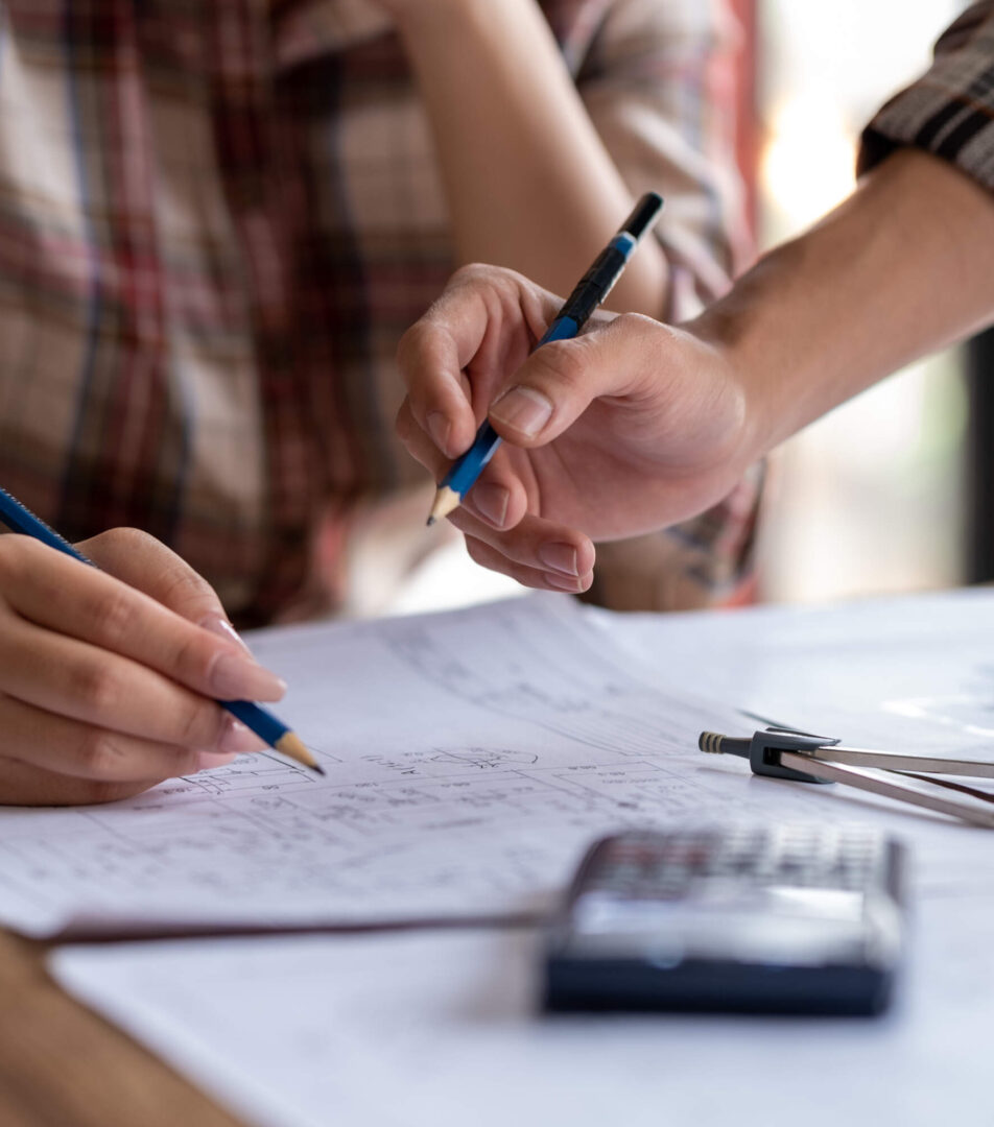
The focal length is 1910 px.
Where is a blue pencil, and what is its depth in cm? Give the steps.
Location: (554, 332)
Edges: (430, 523), (658, 194)
Apparent size = √((658 - 430)² + (523 - 194)²) = 400 px
Real size ≈ 13.5 cm
Distance = focal length · real size / apparent size = 1910 · 13.5 / 400 = 64.5 cm
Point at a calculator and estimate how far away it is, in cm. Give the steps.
Location: (731, 921)
Edges: (548, 935), (904, 909)
Apparent size = √((904 - 548)² + (935 - 909)²) = 357 px
Real size ≈ 8.0 cm
Distance = focal length · real size / apparent size = 1910 · 8.0 / 357 = 42.8 cm
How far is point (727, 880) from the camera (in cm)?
44.4
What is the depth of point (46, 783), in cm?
55.0
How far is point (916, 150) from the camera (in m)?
0.752
